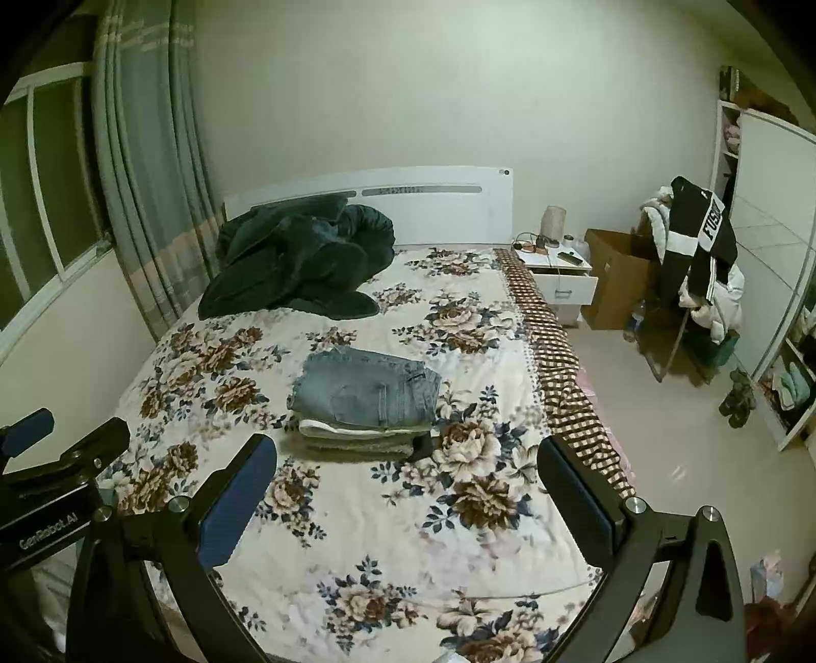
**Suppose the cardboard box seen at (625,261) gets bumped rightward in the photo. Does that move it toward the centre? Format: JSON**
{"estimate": "no"}

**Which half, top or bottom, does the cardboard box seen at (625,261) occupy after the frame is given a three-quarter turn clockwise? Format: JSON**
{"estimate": "top"}

